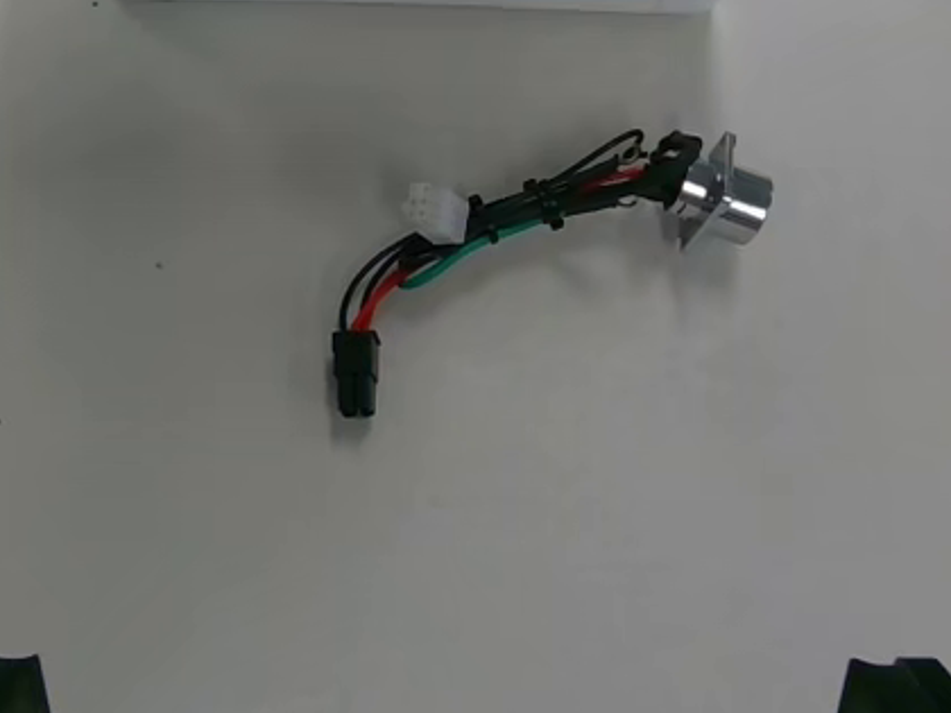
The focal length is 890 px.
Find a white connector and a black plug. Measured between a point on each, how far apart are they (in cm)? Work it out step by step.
White connector: pixel (438, 213), depth ≈ 28.2 cm
Black plug: pixel (354, 358), depth ≈ 28.1 cm
Difference across the image ≈ 5.3 cm
Depth difference = 28.2 - 28.1 = 0.1 cm
Straight-line distance = √(difference across the image² + depth difference²) = √(5.3² + 0.1²) = 5.3 cm
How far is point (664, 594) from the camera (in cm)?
27.5
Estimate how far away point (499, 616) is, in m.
0.27
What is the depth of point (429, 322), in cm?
30.2
